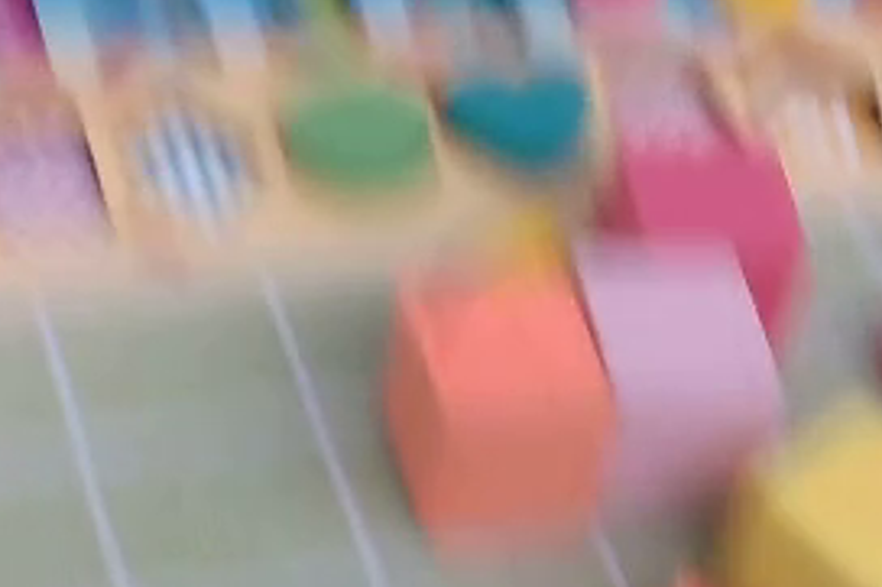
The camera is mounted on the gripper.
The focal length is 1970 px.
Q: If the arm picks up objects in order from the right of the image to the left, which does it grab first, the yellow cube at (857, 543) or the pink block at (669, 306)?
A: the yellow cube
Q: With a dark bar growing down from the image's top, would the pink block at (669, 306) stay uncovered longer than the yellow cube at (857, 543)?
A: no
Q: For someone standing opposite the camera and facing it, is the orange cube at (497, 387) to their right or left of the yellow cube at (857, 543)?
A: right
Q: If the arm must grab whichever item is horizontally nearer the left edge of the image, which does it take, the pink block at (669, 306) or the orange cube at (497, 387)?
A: the orange cube
